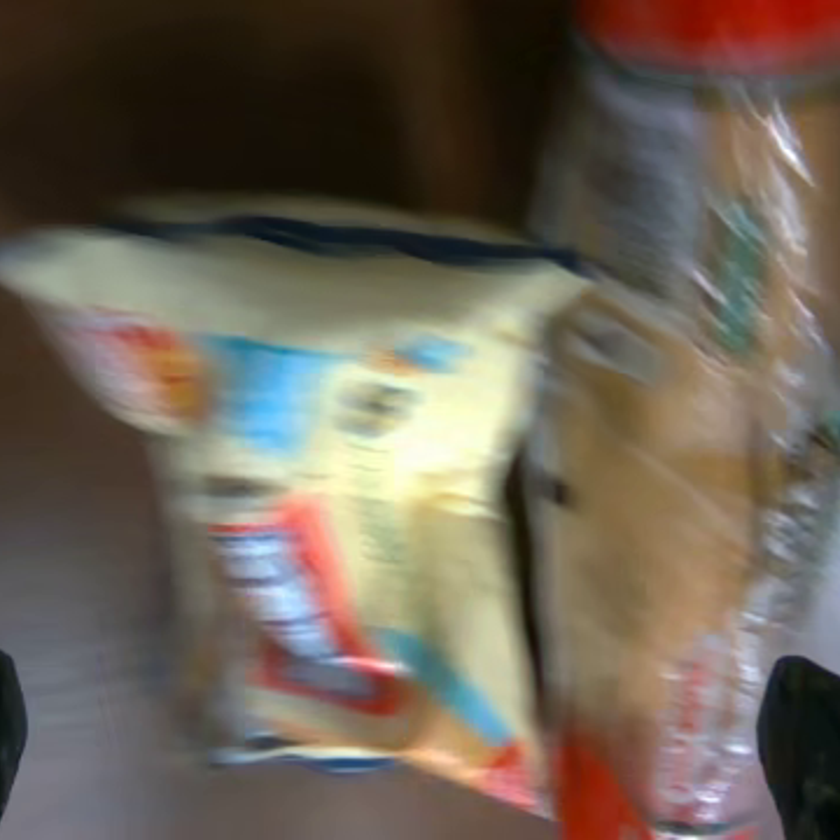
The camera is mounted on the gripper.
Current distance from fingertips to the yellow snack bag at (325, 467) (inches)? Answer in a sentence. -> The separation between the fingertips and the yellow snack bag at (325, 467) measures 2.8 inches.
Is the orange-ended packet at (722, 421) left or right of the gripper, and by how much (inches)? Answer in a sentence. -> The arm's lateral step to align the jaws with the orange-ended packet at (722, 421) is 2.4 inches to the right.
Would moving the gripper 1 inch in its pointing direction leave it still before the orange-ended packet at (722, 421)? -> Yep
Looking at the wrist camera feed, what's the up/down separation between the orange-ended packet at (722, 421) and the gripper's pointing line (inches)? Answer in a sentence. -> In the gripper frame, the vertical correction needed to align with the orange-ended packet at (722, 421) is 0.5 inches up.
